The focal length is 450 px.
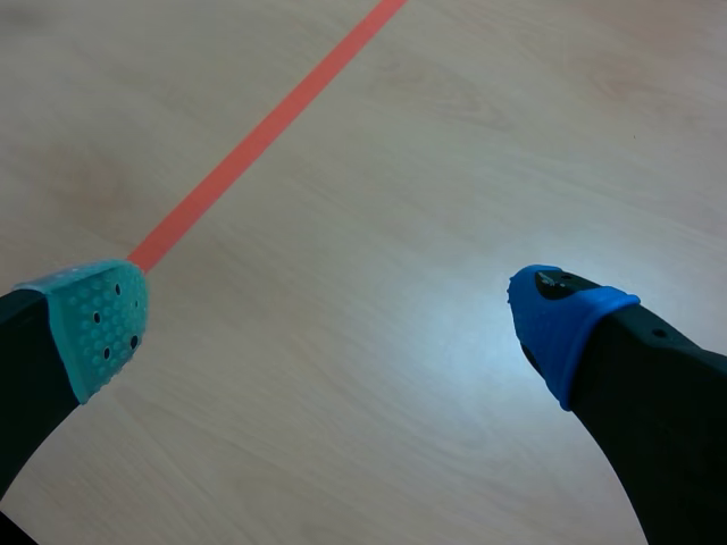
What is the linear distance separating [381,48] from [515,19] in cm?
14.4

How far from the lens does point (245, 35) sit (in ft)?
1.320

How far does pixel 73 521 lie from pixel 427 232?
27.9cm

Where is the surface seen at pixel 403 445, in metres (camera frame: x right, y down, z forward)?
(0.020, 0.106, 0.268)

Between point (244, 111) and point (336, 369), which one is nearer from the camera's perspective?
point (336, 369)

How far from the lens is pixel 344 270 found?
1.026 feet

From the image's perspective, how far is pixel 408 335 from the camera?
29.7 cm

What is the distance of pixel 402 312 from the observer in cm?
30.3

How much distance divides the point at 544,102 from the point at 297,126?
22.0cm

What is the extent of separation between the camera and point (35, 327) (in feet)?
0.260

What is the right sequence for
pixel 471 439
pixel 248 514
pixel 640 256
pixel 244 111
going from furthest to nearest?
pixel 244 111 → pixel 640 256 → pixel 471 439 → pixel 248 514

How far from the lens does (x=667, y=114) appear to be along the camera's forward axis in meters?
0.399

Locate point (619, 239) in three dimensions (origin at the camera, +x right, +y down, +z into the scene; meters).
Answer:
(0.192, -0.024, 0.340)

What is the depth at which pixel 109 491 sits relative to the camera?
0.810 ft

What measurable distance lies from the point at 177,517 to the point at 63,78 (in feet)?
1.168

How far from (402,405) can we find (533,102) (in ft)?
0.947

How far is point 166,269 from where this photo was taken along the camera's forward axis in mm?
304

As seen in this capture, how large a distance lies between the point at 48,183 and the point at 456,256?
306 mm

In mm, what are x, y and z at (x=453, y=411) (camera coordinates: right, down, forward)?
(52, 89, 278)

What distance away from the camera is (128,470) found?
0.252m

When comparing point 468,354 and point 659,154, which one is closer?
point 468,354

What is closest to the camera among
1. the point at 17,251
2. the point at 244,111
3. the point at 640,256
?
the point at 17,251

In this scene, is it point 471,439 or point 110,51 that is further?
point 110,51
